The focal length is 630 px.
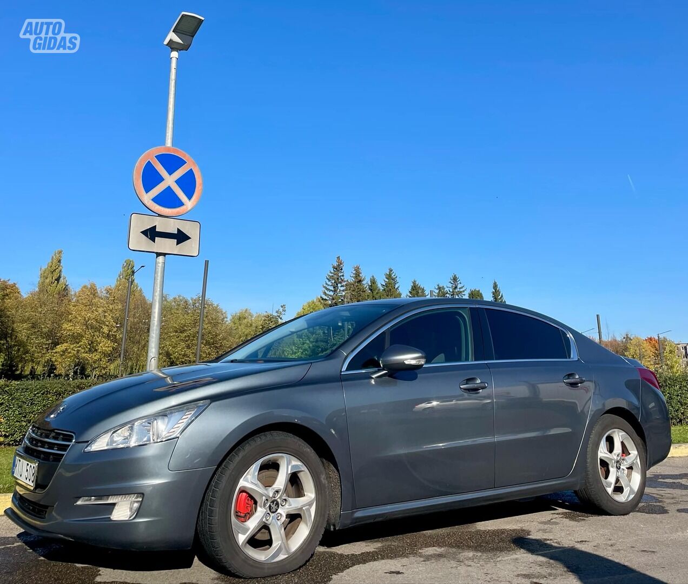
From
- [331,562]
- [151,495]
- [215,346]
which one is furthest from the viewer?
[215,346]

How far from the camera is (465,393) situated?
4.30 metres

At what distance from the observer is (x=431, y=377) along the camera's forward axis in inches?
166

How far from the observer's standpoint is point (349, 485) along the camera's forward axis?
372 centimetres

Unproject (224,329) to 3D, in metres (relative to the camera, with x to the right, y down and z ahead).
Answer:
(-11.21, 3.52, 58.59)

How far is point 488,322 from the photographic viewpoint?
15.9ft

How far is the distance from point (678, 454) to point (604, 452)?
18.3 ft

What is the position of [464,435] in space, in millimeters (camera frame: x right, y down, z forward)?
(811, 964, 4203)

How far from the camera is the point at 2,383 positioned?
9.77m

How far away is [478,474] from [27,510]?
109 inches

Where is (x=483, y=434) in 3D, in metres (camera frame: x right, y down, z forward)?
(0.95, 0.98, 4.29)

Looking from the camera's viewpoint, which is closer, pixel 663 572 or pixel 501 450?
pixel 663 572

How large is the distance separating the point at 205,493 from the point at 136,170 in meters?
3.82

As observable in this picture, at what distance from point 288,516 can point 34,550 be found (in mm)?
1762

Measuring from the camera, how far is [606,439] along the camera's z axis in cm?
509

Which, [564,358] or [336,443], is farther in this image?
[564,358]

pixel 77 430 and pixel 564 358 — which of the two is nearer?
pixel 77 430

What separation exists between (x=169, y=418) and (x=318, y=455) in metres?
0.95

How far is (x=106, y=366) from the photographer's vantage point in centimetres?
5491

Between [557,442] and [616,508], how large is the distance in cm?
90

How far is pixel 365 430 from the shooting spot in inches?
150

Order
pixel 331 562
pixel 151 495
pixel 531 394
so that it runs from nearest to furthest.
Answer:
1. pixel 151 495
2. pixel 331 562
3. pixel 531 394

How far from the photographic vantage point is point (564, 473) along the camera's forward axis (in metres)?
4.77
